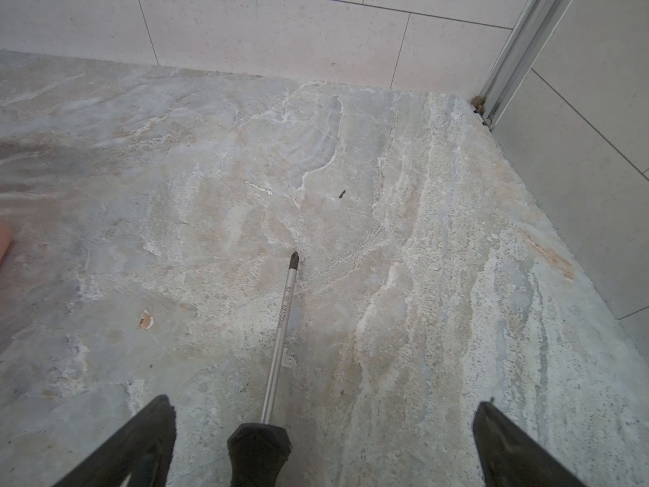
Q: Where in the image do you see a screwdriver, and how far from the camera (in mm)?
A: (x=280, y=329), 167mm
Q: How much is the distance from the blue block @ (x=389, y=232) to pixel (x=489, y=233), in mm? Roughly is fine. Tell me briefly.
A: This photo doesn't show any blue block.
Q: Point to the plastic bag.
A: This photo doesn't show any plastic bag.
